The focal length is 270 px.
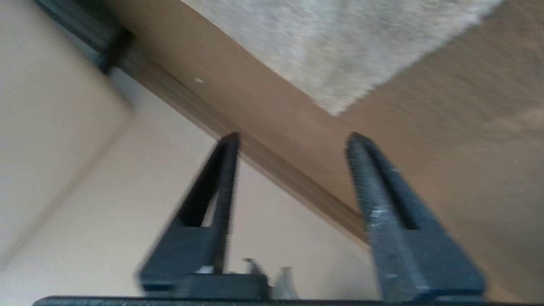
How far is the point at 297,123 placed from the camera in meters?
0.520

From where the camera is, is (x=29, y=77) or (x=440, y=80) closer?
(x=440, y=80)

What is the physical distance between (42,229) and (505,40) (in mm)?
923

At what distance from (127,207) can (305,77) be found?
1.934 feet

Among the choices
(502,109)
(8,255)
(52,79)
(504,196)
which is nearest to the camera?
(502,109)

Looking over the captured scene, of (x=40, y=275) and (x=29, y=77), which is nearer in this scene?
(x=29, y=77)

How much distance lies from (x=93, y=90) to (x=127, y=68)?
0.245 meters

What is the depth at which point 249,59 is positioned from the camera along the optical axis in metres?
0.431

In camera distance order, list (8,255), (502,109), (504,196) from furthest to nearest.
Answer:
1. (8,255)
2. (504,196)
3. (502,109)

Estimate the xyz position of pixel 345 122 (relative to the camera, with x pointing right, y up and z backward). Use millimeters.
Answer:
(105, 46, -405)

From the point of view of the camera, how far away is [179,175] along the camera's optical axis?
728 mm

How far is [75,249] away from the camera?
0.678m

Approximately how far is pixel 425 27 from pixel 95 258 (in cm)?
82.4

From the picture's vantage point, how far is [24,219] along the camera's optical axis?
605 millimetres

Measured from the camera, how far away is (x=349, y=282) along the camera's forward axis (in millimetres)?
809

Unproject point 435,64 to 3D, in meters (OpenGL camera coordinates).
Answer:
(0.137, 0.075, -0.231)

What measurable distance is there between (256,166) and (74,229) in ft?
1.620

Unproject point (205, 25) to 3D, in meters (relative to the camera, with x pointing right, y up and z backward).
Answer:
(-0.110, 0.205, -0.435)

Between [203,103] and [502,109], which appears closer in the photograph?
[502,109]

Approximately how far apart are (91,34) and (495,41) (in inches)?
33.78

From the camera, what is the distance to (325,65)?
0.317 metres

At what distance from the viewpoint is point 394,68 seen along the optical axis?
0.836 feet

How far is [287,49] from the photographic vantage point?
1.121ft
